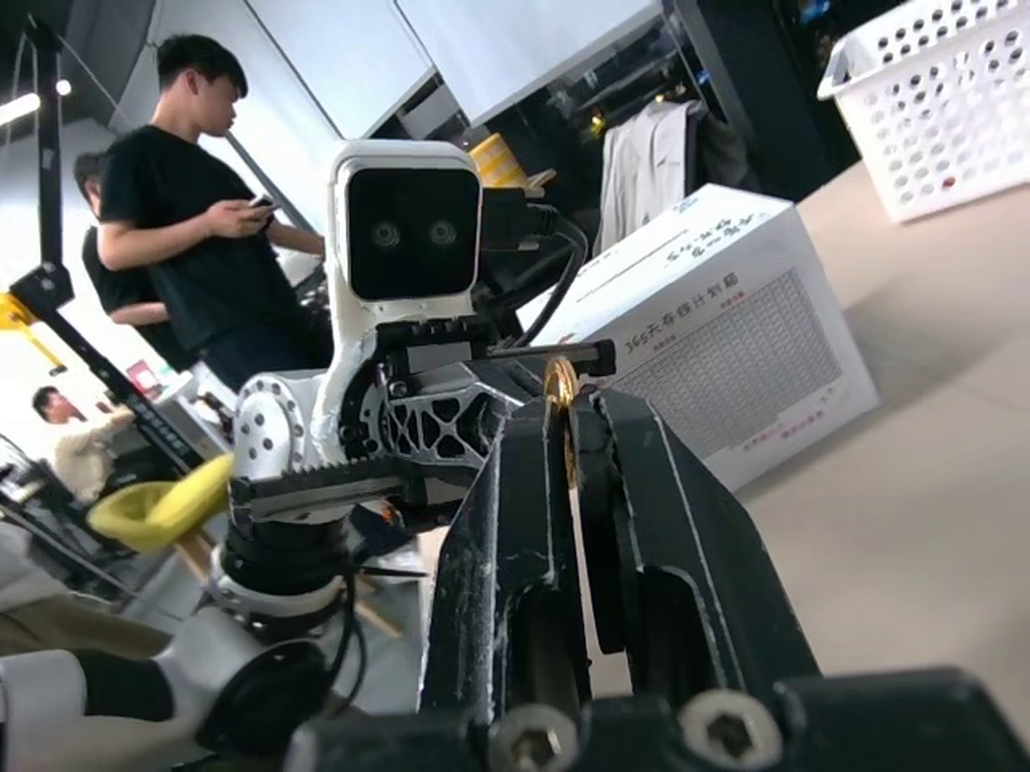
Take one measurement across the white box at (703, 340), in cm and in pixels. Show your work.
Actual size ≈ 18.7 cm
Edge pixels: (638, 231), (779, 464)
Size in the image = sqrt((779 - 638)^2 + (464 - 231)^2) = 272 px
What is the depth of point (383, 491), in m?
0.171
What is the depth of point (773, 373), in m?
0.381
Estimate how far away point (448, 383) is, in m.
0.162
